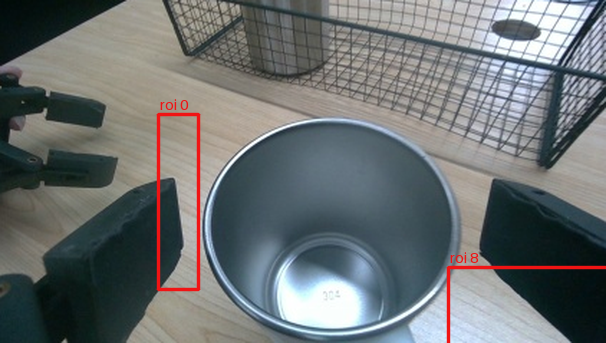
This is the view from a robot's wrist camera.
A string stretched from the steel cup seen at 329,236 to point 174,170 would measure 158 mm.
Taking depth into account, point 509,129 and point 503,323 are 160 mm apart.
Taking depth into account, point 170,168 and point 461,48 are 236 mm apart.
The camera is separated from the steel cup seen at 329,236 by 169 mm.
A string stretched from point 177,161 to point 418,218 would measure 211 mm.
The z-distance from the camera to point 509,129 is 259 mm.
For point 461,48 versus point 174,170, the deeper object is point 174,170.
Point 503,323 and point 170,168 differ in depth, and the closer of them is point 503,323.
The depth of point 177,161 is 268 mm.
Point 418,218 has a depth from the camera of 127 mm.
